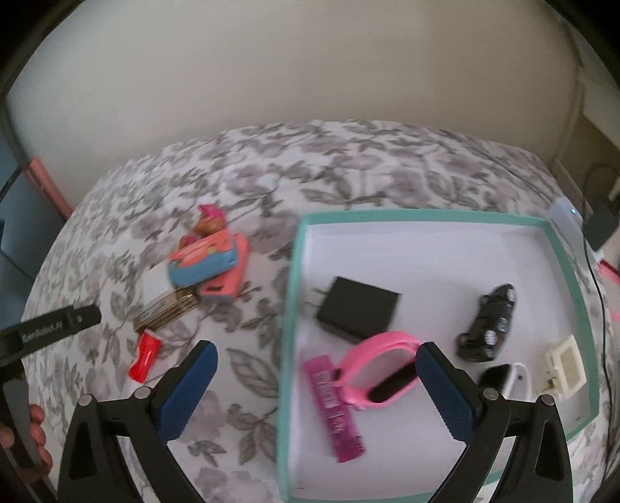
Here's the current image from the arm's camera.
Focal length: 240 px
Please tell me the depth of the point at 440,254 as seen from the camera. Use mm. Roughly 202 millimeters from the viewpoint.
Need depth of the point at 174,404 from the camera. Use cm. That's 6.3 centimeters.
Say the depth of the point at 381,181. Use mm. 260 millimeters.
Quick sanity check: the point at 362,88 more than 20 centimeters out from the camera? Yes
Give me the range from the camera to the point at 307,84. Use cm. 35.7 centimeters, roughly.
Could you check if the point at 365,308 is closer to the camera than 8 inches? Yes
